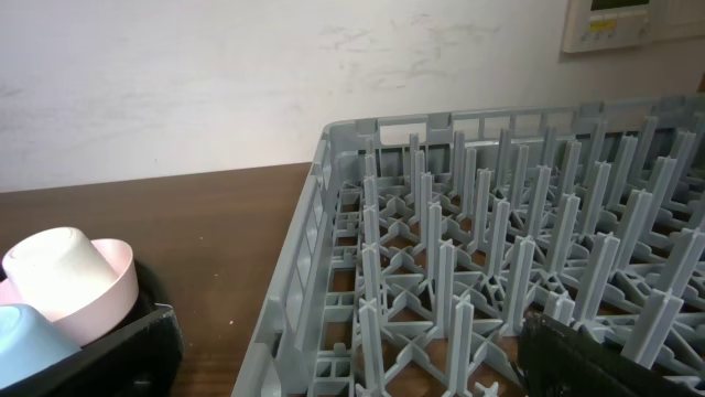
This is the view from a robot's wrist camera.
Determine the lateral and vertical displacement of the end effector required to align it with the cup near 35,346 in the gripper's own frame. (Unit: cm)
left by 21.1 cm; down by 11.9 cm

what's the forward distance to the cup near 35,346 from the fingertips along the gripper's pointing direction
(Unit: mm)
around 101 mm

